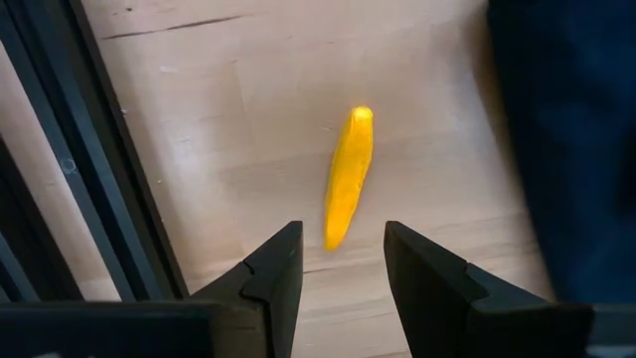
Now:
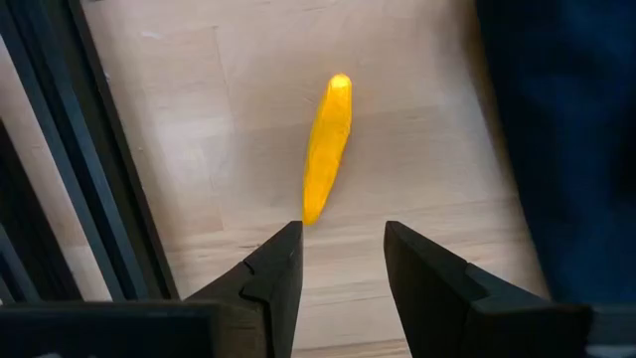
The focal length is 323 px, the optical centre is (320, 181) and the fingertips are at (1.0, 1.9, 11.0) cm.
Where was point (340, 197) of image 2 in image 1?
[360, 222]
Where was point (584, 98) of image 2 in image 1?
[593, 126]
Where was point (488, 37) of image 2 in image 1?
[501, 67]
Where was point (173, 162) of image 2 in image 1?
[193, 193]
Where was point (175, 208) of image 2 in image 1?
[195, 237]
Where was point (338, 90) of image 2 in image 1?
[361, 122]
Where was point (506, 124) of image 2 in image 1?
[517, 147]
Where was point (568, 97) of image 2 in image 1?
[578, 125]
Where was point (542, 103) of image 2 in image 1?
[553, 129]
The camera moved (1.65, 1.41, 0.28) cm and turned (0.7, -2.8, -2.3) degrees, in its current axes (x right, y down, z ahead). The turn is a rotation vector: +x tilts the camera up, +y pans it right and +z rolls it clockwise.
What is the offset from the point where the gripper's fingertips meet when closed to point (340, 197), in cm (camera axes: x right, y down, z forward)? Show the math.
Same point in image 1: (360, 222)
Lens distortion: small
Without the rotation = (360, 222) rotated by (-0.7, 2.8, 2.3) degrees = (374, 228)
Parallax in x = 374 - 340 = 34 px
Pixels from centre = 374 - 320 = 54 px
Depth = (focal length × move right - pixels from centre × move ahead) / parallax = (323 × 1.65 - 54 × 0.28) / 34 = (532.95 - 15.12) / 34 = 517.83 / 34 = 15.2 cm
Right of the camera = (x - centre x) × depth / focal length = (340 - 320) × 15.2 / 323 = 0.9 cm
Down from the camera = (y - centre y) × depth / focal length = (197 - 181) × 15.2 / 323 = 0.8 cm
From the fingertips = (right, down, depth) - fingertips = (0.9, 0.8, 15.2) - (1.0, 1.9, 11.0) = (-0.1, -1.1, 4.2) cm
Would closing now pinch that exact spot? no
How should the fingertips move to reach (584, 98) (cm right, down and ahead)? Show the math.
Same point in image 1: (593, 126)
Lens distortion: small
Without the rotation = (593, 126) rotated by (-0.7, 2.8, 2.3) degrees = (623, 139)
Parallax in y = 139 - 98 = 41 px
Pixels from centre = 139 - 181 = -42 px
Depth = (focal length × move down - pixels from centre × move ahead) / parallax = (323 × 1.41 - (-42) × 0.28) / 41 = (455.43 - (-11.76)) / 41 = 467.19 / 41 = 11.4 cm
Right of the camera ≈ 9.5 cm
Down from the camera ≈ -3.0 cm
From the fingertips = (right, down, depth) - fingertips = (9.5, -3.0, 11.4) - (1.0, 1.9, 11.0) = (8.5, -4.9, 0.4) cm
Would closing now pinch that exact spot? no
